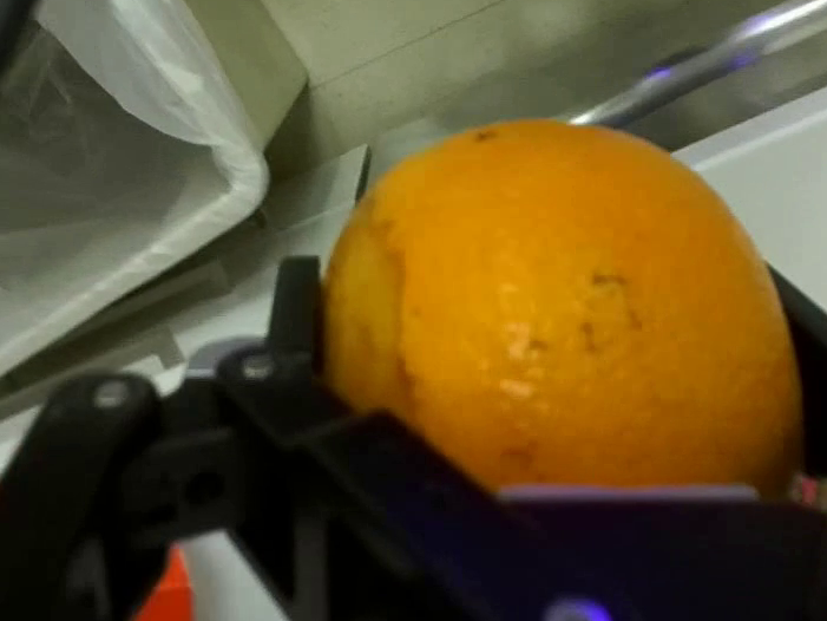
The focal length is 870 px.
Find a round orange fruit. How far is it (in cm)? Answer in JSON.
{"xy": [556, 327], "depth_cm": 11.6}
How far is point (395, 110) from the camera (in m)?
1.30
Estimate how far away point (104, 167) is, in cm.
100.8
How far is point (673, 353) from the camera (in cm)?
11.5
